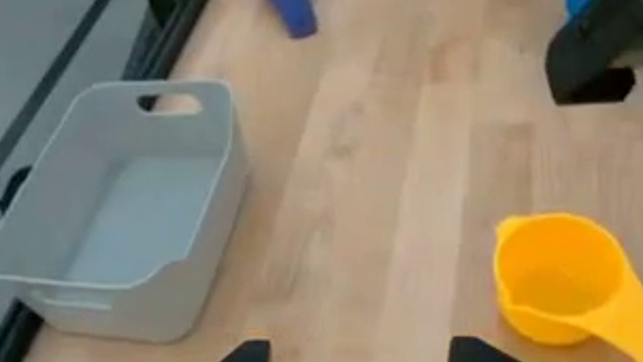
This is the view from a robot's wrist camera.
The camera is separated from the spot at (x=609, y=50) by 18.9 cm.
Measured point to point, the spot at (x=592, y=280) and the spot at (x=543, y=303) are 3.4 cm apart.
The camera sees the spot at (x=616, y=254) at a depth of 39.3 cm.
